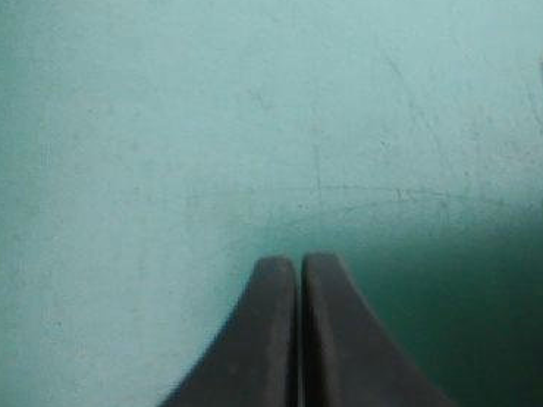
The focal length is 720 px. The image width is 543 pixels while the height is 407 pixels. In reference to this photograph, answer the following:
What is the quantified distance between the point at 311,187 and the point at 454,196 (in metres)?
0.090

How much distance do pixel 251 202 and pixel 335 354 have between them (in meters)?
0.269

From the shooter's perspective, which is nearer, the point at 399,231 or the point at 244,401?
the point at 244,401

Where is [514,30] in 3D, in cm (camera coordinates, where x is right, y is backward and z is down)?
(16.3, -47.4, -11.6)

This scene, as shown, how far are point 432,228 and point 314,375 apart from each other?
30.9 centimetres

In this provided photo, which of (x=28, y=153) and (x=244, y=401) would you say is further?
(x=28, y=153)

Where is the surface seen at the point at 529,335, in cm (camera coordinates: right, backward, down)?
(13.8, -39.9, 7.0)

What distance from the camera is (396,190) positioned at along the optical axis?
0.393m

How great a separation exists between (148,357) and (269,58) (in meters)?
0.166

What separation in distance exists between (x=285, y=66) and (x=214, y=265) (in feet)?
0.389

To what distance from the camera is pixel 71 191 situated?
322 millimetres

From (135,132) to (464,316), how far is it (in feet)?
0.633

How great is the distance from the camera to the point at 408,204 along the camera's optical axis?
0.394 metres

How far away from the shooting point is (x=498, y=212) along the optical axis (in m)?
0.417

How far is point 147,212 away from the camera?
13.11 inches

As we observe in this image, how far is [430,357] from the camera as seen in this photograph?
0.370 meters

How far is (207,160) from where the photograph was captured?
0.353m

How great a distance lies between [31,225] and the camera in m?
0.312

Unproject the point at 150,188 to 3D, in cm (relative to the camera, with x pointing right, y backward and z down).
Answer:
(-5.6, -33.7, -0.7)

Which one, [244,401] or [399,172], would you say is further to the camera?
[399,172]

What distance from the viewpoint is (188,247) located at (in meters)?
0.336
